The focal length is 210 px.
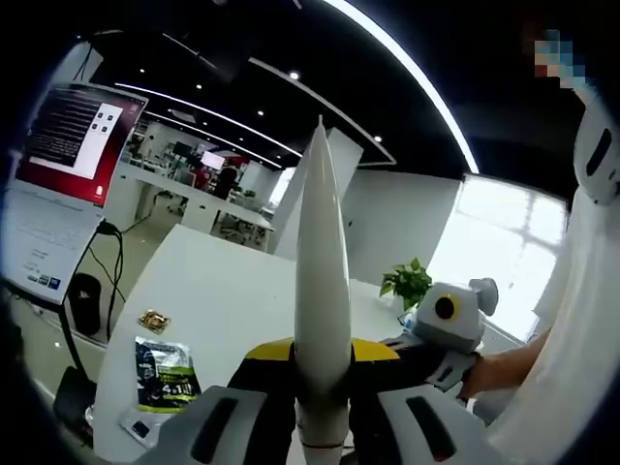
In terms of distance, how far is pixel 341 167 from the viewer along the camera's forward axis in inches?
122.02

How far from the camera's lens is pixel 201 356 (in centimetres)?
31.1

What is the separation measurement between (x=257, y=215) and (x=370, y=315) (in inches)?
108.67

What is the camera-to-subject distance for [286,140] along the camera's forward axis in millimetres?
4663

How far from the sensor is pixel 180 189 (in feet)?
7.292

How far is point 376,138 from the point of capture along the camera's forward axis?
2716 mm

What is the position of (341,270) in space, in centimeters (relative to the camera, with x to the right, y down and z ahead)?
(1.0, 1.2, 9.7)

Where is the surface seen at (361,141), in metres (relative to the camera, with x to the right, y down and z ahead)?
(0.732, -1.811, 3.196)

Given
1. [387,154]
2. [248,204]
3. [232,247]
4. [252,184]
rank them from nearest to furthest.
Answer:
[232,247]
[387,154]
[248,204]
[252,184]

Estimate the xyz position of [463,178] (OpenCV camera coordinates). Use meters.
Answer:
(2.145, -1.003, 2.390)

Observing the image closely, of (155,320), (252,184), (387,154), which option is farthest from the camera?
(252,184)

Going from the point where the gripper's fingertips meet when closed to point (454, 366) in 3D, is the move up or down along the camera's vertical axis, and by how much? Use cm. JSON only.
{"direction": "down", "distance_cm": 6.5}

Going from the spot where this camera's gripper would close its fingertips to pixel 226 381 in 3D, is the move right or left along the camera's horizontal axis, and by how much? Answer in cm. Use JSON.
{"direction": "left", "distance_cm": 17.0}

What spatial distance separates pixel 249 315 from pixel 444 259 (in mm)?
2640

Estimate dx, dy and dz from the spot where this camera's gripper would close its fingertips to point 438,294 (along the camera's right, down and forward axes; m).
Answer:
(0.121, -0.002, 0.052)

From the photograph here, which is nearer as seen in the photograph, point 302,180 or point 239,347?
point 239,347

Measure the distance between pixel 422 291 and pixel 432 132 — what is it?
92.92 inches

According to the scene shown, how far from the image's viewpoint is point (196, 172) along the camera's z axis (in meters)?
3.738

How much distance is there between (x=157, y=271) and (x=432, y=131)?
3.176 meters

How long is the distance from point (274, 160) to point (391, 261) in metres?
4.394

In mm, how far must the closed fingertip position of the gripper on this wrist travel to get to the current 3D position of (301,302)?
39

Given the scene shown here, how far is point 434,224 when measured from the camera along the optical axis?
261.5 centimetres

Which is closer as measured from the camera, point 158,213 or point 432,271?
point 432,271

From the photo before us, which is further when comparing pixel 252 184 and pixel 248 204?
pixel 252 184

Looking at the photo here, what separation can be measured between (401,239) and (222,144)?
5.664m

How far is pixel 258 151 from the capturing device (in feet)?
18.430

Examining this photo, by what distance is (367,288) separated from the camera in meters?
1.631
